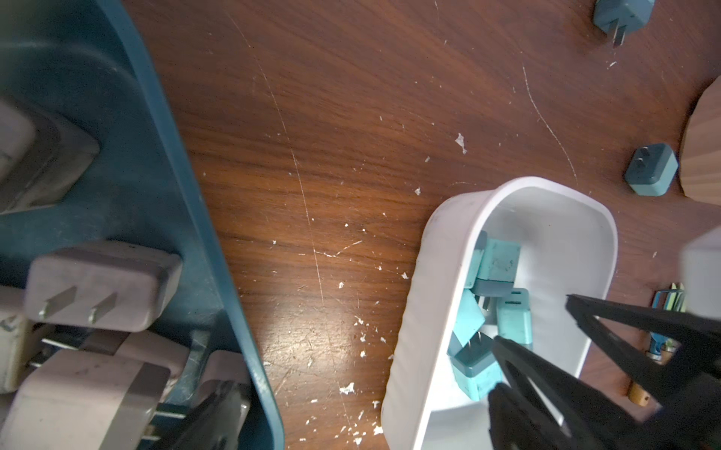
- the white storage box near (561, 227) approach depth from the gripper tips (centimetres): 13.8
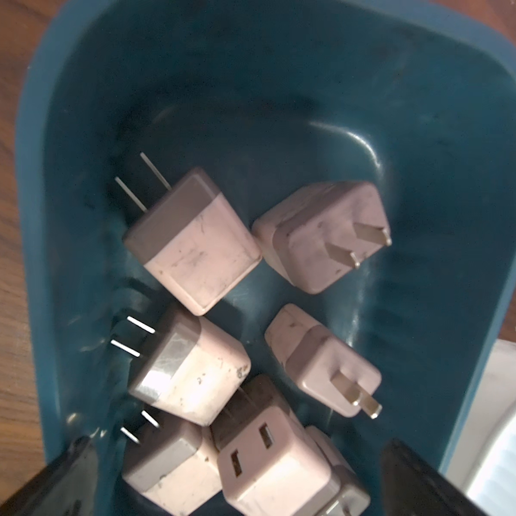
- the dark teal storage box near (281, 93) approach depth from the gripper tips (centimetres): 7.5
